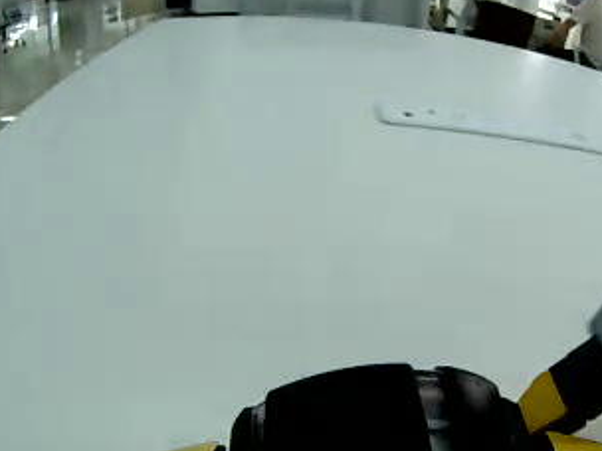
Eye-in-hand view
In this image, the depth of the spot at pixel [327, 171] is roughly 32 cm.
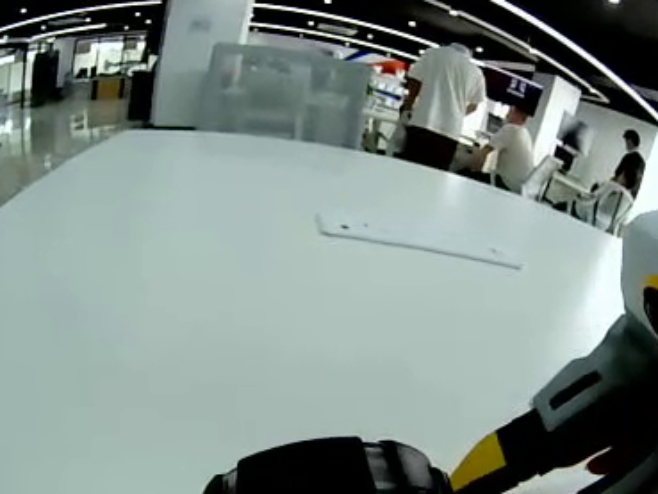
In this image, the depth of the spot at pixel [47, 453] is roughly 13 cm.
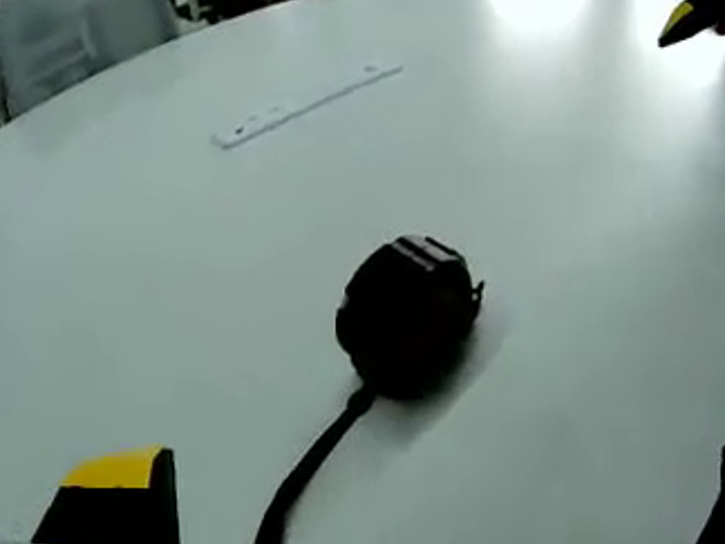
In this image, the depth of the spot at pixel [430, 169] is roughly 46 cm.
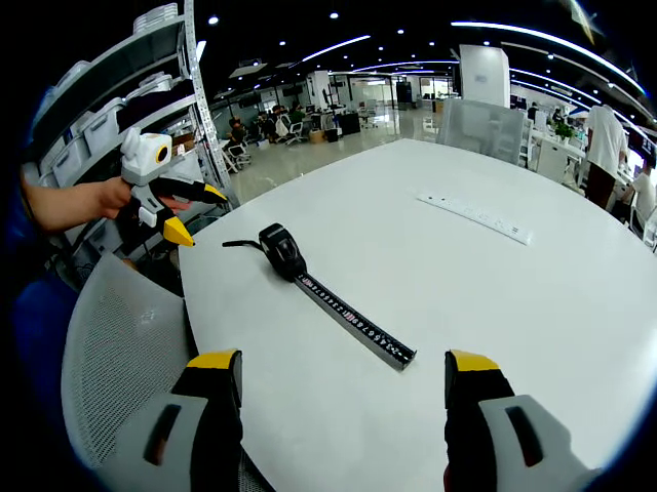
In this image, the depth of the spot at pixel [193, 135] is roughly 99 cm.
